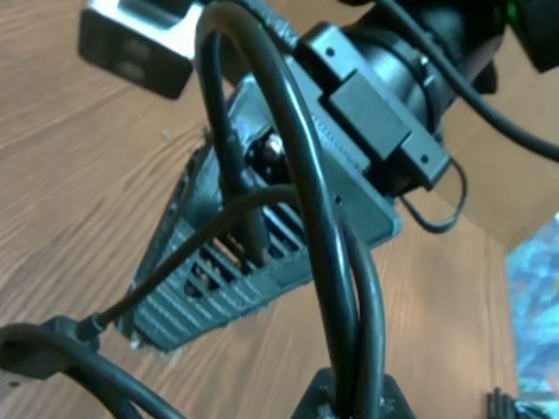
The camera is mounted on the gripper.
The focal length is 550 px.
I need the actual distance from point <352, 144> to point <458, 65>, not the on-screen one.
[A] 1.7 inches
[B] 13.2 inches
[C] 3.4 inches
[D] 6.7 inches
[C]
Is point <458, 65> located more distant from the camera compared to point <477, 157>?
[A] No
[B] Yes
[A]
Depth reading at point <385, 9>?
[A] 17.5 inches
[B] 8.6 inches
[B]
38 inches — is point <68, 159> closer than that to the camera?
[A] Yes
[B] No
[A]
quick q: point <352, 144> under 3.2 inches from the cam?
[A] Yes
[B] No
[B]
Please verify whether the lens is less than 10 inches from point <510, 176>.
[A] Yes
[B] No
[B]
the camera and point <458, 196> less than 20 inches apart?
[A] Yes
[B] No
[B]
